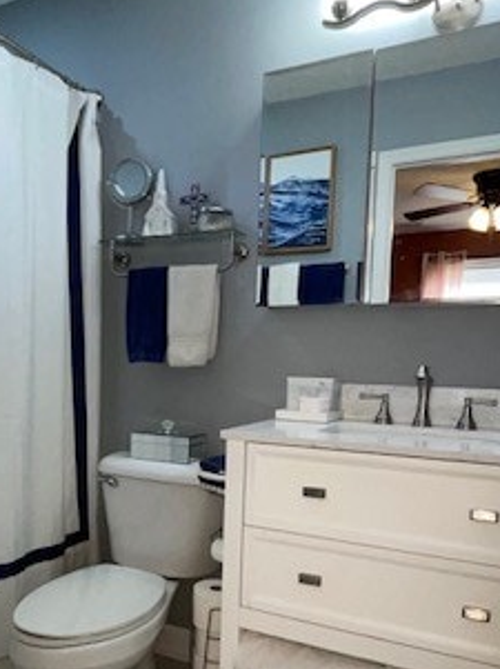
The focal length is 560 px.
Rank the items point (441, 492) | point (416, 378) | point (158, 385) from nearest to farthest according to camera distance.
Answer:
point (441, 492), point (416, 378), point (158, 385)

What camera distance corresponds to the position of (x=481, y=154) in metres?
1.62

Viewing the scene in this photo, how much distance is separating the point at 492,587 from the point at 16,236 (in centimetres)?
158

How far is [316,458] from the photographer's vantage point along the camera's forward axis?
1.23 meters

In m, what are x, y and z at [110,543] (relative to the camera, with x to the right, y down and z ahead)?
(-0.51, 0.75, 1.86)

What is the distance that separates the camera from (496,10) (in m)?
1.68

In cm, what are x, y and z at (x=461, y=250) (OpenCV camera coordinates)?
(53, -20, 160)

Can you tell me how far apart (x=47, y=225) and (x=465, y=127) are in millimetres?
1257

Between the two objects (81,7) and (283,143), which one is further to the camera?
(81,7)

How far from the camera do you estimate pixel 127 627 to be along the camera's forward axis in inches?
51.4

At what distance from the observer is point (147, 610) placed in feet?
4.51

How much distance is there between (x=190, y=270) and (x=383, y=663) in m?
1.25

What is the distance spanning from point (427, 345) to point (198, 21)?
4.21ft

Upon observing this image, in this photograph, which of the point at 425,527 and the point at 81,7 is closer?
the point at 425,527

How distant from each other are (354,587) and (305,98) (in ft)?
4.55

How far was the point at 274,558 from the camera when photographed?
1249 millimetres

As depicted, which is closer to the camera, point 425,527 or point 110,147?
point 425,527

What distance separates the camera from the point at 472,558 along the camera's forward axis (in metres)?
1.11

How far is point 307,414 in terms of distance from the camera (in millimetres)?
1531

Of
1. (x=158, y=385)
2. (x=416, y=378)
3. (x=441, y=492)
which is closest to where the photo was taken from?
(x=441, y=492)

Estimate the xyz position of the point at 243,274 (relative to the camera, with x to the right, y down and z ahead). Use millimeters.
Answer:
(-39, -173, 1888)

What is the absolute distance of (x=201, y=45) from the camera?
6.54ft

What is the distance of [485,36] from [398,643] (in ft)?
4.93
